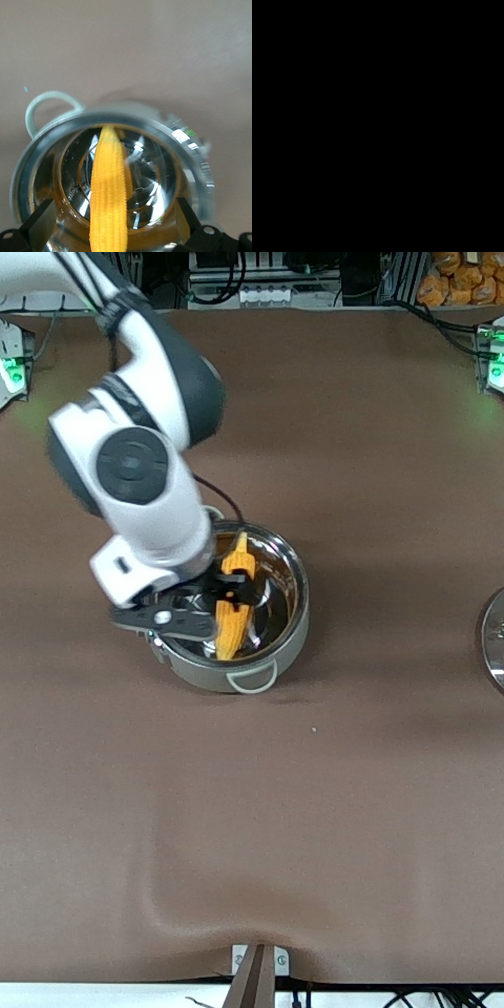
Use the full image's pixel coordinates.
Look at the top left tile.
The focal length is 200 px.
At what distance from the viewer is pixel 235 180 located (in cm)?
34.7

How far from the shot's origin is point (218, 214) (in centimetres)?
36.0

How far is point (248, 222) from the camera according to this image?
1.170 ft

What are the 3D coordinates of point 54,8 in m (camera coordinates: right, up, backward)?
(-0.117, 0.191, -0.331)

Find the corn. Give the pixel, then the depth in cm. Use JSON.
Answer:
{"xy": [110, 195], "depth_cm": 22.7}

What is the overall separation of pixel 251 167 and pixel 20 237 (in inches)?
14.09

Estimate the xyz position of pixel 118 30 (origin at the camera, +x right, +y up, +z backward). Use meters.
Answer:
(-0.012, 0.154, -0.326)

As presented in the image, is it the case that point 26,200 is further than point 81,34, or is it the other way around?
point 81,34

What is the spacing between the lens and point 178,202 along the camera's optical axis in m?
0.138

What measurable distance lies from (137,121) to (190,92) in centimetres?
15.7

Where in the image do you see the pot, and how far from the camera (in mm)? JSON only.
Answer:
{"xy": [29, 162], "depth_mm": 230}

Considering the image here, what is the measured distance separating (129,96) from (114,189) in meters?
0.167

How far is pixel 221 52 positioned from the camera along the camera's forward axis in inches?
12.41

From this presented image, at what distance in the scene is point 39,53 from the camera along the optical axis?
0.346 meters

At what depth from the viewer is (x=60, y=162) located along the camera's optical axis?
0.297 meters

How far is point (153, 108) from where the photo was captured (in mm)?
341

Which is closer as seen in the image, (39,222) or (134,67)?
(39,222)

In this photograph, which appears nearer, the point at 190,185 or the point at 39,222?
the point at 39,222

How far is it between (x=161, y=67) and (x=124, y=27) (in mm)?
86
